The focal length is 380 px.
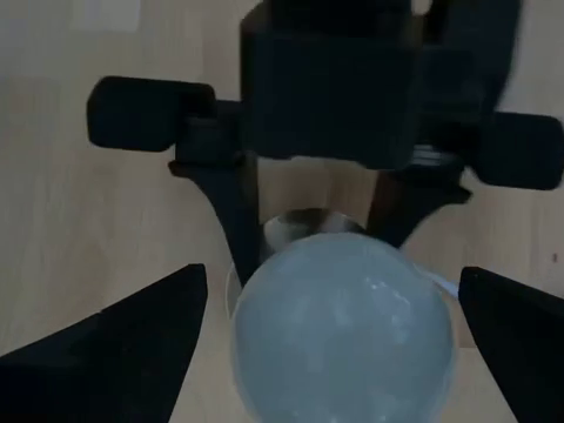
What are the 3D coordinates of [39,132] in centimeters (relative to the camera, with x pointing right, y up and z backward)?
(-15.1, 4.9, -24.2)

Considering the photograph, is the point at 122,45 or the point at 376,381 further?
the point at 122,45

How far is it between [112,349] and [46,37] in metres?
0.258

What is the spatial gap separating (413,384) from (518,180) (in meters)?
0.091

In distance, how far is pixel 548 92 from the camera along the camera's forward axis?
23.9cm

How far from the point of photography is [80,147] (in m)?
0.241

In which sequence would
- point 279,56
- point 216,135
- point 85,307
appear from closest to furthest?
point 279,56
point 216,135
point 85,307

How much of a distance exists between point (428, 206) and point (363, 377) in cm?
9.2

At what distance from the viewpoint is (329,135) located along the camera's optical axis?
9.1 cm

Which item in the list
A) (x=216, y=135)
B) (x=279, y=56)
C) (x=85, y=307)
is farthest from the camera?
(x=85, y=307)

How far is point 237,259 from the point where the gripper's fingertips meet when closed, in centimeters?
7.8

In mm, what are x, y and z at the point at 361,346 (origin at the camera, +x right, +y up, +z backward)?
(19, -31, -88)

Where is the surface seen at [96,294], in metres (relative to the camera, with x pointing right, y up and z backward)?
(-0.111, -0.050, -0.232)

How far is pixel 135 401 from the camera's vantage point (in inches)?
2.82

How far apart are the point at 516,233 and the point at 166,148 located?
21.1 centimetres

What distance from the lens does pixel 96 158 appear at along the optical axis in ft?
0.787

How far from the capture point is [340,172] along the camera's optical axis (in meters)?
0.238

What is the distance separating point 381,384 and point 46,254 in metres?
0.222

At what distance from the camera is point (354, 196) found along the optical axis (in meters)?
0.236

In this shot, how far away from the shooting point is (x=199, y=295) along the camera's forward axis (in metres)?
0.104

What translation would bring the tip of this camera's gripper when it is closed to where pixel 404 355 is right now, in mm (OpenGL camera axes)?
(14, -15, 20)

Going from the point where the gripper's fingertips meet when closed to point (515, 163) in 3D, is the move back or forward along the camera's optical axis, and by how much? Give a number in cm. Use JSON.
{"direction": "forward", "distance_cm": 2.8}

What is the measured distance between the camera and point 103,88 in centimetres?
14.2

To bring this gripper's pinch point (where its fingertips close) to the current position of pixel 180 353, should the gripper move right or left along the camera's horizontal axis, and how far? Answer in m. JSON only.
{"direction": "left", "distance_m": 0.039}

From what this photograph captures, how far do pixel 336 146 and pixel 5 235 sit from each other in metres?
0.234

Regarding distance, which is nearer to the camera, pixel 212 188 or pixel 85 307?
pixel 212 188
